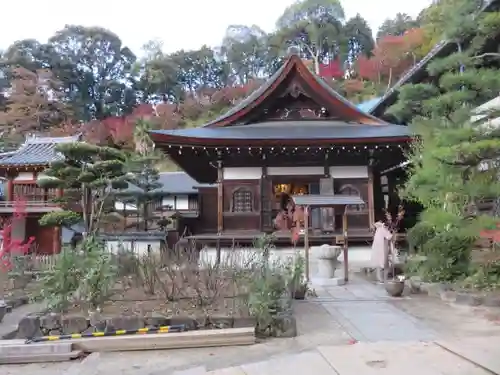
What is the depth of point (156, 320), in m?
6.36
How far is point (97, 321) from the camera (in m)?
6.30
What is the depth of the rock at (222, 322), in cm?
643.4
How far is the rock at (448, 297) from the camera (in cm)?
862.9
